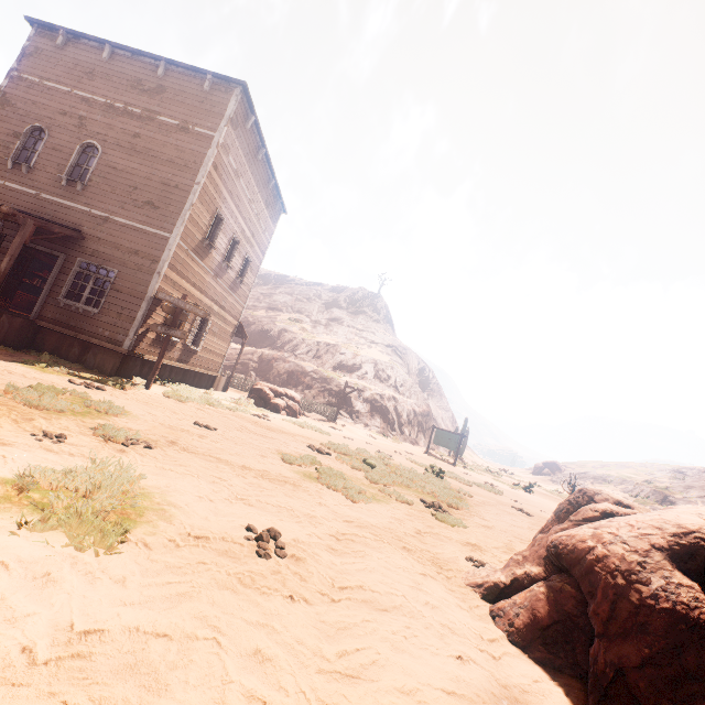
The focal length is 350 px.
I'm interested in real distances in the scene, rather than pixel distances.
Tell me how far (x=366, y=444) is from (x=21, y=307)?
1634 cm

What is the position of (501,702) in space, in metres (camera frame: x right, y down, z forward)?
(1.03, 2.42, 2.44)

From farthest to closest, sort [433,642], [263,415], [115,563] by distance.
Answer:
[263,415]
[433,642]
[115,563]

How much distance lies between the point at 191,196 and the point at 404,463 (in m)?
13.0

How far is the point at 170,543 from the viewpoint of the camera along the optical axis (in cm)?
302

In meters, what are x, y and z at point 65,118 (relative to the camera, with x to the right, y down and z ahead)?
(-10.09, -8.23, 12.39)

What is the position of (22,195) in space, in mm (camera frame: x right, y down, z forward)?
(-11173, -5316, 11938)

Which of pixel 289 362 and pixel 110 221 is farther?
pixel 289 362

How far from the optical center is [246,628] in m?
2.30

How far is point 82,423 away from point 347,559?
475cm

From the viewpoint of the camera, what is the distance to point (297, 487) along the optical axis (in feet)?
20.2

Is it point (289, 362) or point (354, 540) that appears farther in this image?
point (289, 362)

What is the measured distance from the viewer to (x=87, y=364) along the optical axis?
11.2 metres

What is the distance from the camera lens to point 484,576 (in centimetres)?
432

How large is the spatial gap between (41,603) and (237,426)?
8323mm

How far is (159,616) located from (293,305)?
167ft

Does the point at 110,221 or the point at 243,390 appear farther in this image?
the point at 243,390

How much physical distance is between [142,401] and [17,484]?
639cm

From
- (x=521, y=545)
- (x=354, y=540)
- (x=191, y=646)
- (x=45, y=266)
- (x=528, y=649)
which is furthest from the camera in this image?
(x=45, y=266)

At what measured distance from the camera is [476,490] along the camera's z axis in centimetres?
1362

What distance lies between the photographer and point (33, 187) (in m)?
12.0

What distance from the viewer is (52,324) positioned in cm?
1126

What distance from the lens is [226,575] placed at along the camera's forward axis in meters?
2.83
